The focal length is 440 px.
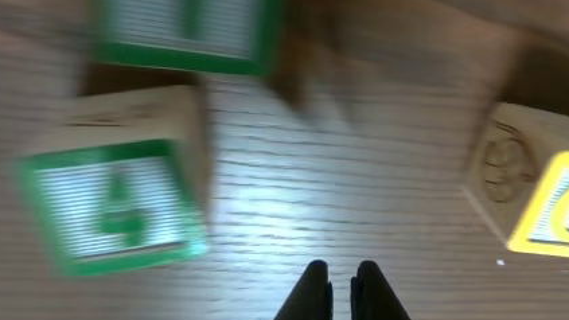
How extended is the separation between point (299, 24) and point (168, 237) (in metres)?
0.06

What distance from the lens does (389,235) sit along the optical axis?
0.14 metres

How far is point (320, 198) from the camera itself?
0.13m

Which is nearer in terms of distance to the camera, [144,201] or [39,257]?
[144,201]

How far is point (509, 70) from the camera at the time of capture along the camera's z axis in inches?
4.53

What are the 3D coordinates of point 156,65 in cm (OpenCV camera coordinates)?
(-2.2, -1.7, 7.9)

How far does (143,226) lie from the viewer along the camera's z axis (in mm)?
95

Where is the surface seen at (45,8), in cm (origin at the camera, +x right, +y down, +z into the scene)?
(-5.3, -3.4, 10.2)

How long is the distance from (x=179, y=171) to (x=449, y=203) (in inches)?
3.44

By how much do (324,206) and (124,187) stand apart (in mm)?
62

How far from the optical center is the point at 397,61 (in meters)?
0.11

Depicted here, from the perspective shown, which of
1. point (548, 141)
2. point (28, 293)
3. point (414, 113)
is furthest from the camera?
point (28, 293)

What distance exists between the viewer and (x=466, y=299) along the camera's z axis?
158mm

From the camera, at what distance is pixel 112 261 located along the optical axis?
0.10m

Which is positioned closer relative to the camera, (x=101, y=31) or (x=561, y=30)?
(x=101, y=31)

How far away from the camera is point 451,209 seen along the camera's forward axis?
0.14 m

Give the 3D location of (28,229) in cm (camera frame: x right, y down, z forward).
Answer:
(-6.9, 1.9, 13.0)

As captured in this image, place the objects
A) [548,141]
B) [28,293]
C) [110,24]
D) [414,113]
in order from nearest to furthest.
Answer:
[110,24] → [548,141] → [414,113] → [28,293]

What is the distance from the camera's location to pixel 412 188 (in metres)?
0.13

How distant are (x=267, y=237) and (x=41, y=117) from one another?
0.224 ft

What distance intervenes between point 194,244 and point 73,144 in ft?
0.10

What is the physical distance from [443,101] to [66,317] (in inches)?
5.19

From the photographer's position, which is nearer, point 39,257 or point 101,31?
point 101,31
